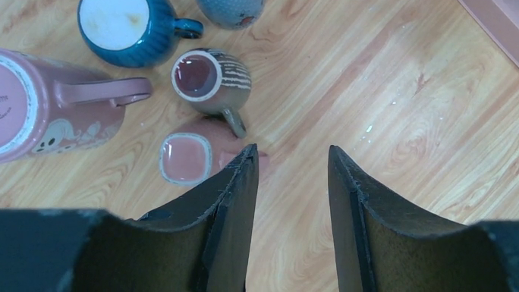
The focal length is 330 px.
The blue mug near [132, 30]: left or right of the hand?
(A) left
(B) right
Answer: A
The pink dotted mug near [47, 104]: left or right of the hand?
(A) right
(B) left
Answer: B
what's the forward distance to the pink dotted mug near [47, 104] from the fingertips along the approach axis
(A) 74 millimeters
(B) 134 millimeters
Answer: A
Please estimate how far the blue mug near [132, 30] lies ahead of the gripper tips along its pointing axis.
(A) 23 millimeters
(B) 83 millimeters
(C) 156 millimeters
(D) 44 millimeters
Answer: C
